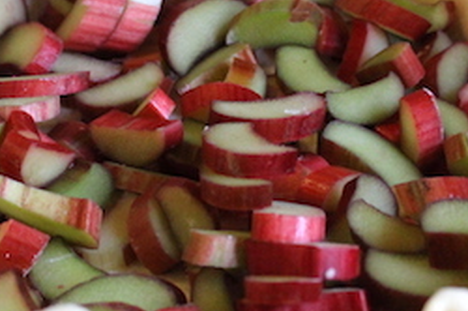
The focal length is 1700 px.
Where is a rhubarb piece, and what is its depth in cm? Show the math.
Position in the image: (126, 291)
Edges: (62, 295), (182, 293)
Span in the image = √((182 - 62)² + (295 - 293)²) = 120 px
Physical span ≈ 2.8 cm
Distance = focal length × physical span / span in the image = 1700 × 2.8 / 120 = 39.7 cm
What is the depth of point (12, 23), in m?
0.474
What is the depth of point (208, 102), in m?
0.445
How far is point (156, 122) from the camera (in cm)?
43.8
